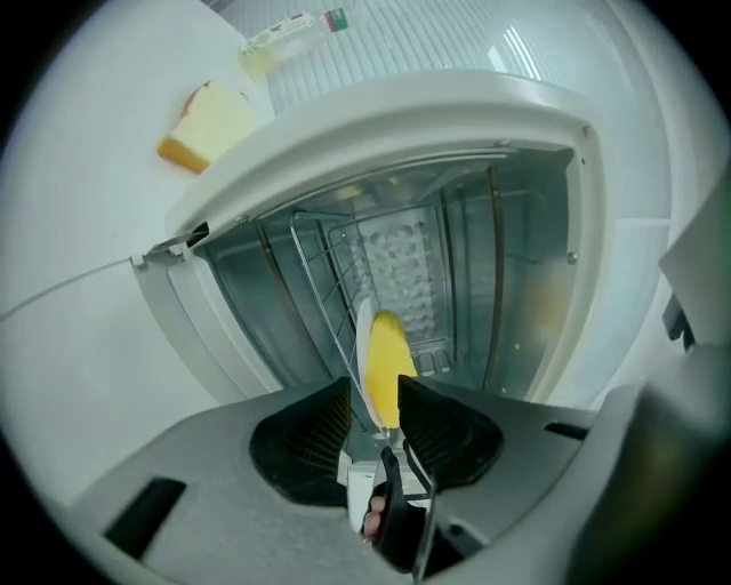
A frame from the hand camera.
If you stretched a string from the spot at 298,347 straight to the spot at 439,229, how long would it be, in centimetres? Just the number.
25.7
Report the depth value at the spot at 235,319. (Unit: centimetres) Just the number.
10.9
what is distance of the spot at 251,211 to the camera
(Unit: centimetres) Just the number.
6.7
